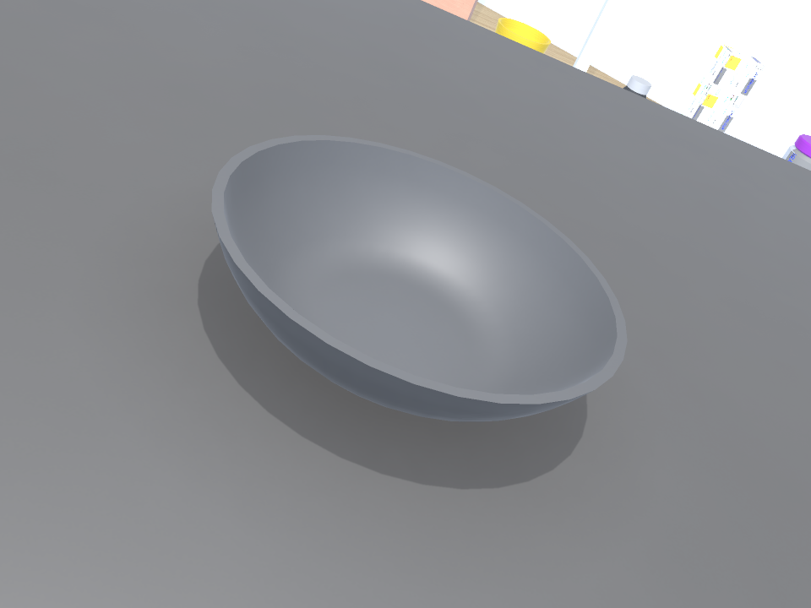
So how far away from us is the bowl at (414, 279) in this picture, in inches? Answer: I'd say 10.8 inches.
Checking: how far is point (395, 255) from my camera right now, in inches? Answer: 10.9 inches from the camera.
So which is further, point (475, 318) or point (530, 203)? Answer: I think point (530, 203).
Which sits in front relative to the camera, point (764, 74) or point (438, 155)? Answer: Point (438, 155) is nearer the lens.
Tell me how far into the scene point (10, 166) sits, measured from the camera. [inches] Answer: Looks like 9.9 inches.
